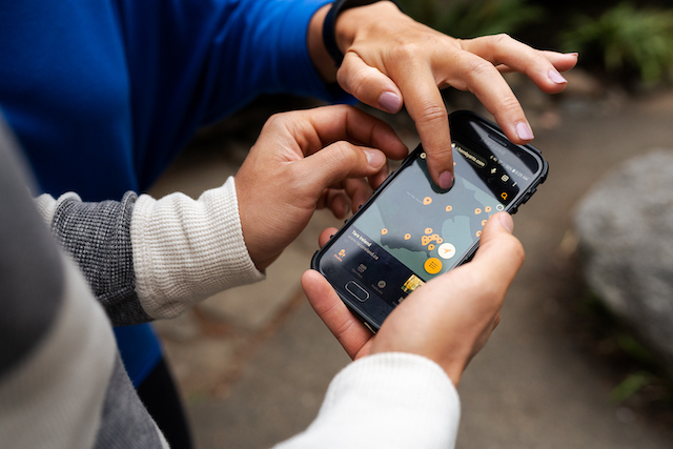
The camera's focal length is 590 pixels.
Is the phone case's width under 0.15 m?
yes

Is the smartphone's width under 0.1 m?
yes

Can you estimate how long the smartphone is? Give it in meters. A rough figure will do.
0.15

